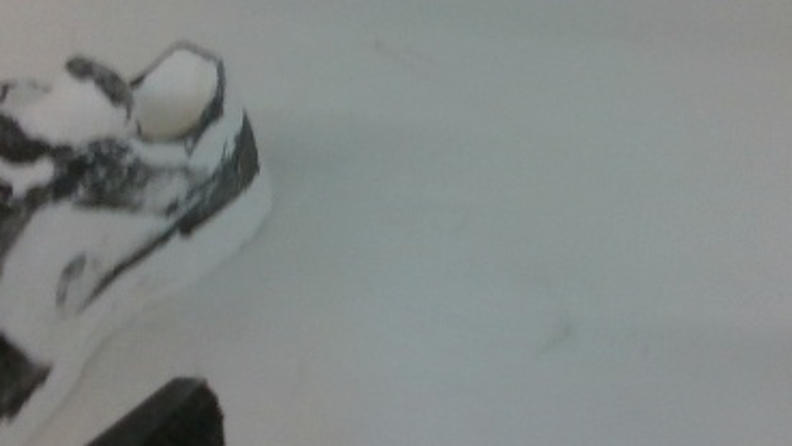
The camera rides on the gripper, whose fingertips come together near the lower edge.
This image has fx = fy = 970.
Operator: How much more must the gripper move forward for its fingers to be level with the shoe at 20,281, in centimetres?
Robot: 13.1 centimetres.
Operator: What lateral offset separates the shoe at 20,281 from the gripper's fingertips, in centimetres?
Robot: Left: 12.5 centimetres.
